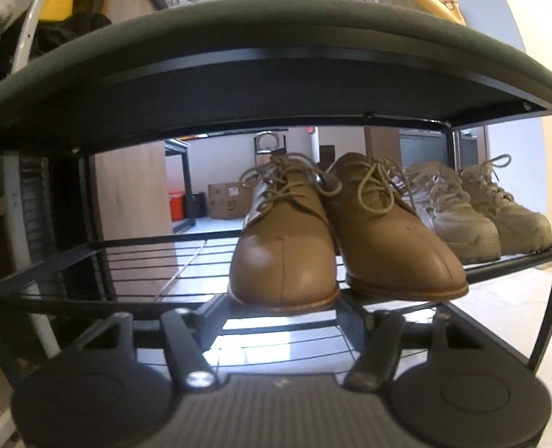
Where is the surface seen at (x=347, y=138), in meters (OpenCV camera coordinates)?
(0.678, -0.826, 2.500)

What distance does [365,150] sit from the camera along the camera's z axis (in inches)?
98.37

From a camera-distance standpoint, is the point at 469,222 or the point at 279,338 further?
the point at 279,338

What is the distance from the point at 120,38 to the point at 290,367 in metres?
0.520

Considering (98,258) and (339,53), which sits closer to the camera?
(339,53)

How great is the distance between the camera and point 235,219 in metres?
2.678

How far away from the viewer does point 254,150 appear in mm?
2956

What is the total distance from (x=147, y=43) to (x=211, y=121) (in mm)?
283

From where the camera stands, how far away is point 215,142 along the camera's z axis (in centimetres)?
282.7

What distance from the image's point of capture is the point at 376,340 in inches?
2.92

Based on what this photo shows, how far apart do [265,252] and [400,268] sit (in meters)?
0.077

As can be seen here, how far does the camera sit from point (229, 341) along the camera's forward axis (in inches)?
21.65

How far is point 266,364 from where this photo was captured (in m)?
0.467

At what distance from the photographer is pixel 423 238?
0.154 m

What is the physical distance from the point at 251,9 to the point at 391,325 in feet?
0.654

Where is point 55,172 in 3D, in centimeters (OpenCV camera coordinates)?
(-45.6, -11.0, 42.9)

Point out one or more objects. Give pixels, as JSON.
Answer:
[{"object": "shoe rack", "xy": [278, 92]}]

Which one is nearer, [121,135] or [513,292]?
[121,135]
